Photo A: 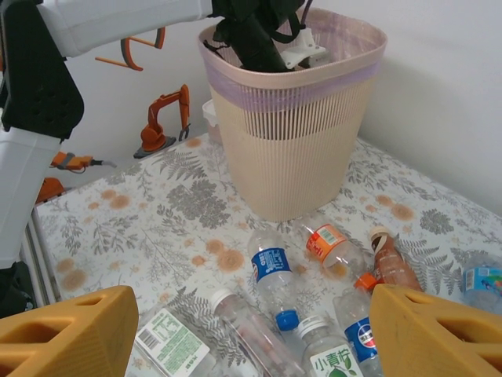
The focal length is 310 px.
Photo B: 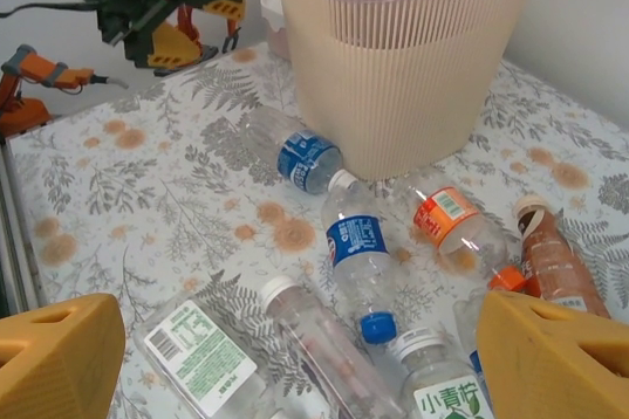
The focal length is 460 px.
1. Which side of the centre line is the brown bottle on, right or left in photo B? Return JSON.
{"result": "right"}
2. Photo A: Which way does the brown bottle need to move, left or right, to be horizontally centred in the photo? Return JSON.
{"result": "left"}
